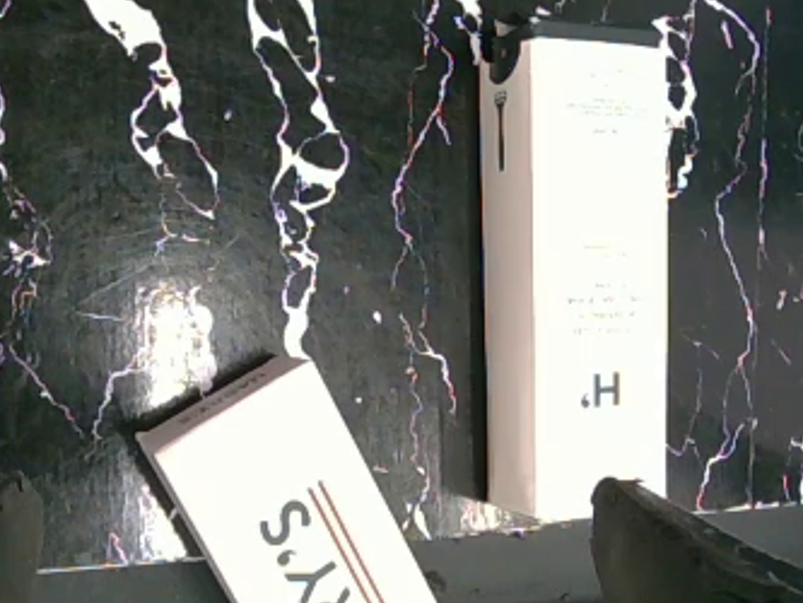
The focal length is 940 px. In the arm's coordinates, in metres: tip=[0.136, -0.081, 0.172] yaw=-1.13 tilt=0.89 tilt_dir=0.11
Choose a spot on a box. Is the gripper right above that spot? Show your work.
Box: pixel (264, 469)
Where the gripper would land: (132, 411)
Gap right in the image ~ 0.034 m
Gap up in the image ~ -0.015 m
Image right, in the arm's axes = (cos(yaw), sin(yaw)) = (cos(-1.13), sin(-1.13)) = (0.427, -0.904)
Image up, in the arm's axes = (-sin(yaw), cos(yaw)) = (0.904, 0.427)
Move = gap right * image right + gap up * image up = 0.034 * (0.427, -0.904) + (-0.015) * (0.904, 0.427) = (0.001, -0.037) m
New position = tip + move = (0.136, -0.081) + (0.001, -0.037) = (0.137, -0.118) m
Distance to move = sqrt(0.001**2 + (-0.037)**2) = 0.037 m
Lined up (within 0.02 m)? 0.037 >= 0.02, so no
